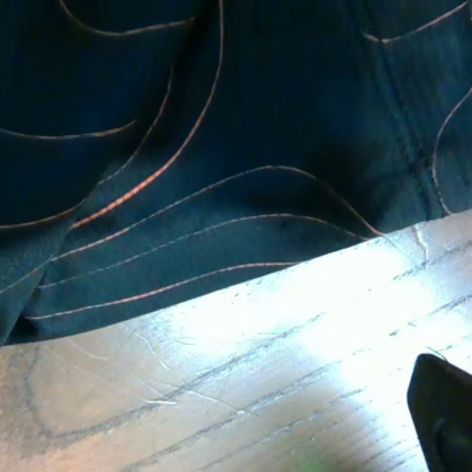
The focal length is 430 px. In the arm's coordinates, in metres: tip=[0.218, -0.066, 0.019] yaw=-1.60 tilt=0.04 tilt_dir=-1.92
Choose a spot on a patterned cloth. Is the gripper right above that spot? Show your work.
Patterned cloth: at (67, 161)
Where the gripper would land: (192, 303)
Gap right in the picture ~ -0.023 m
Gap up in the picture ~ 0.050 m
Picture right, in the arm's axes = (cos(yaw), sin(yaw)) = (cos(-1.60), sin(-1.60)) = (-0.029, -1.000)
Picture up, in the arm's axes = (-sin(yaw), cos(yaw)) = (1.000, -0.029)
Move = gap right * picture right + gap up * picture up = -0.023 * (-0.029, -1.000) + 0.050 * (1.000, -0.029) = (0.051, 0.022) m
New position = tip + move = (0.218, -0.066) + (0.051, 0.022) = (0.269, -0.044) m
Length of the move = sqrt(0.051**2 + 0.022**2) = 0.056 m
Lined up (within 0.02 m)? 0.056 >= 0.02, so no
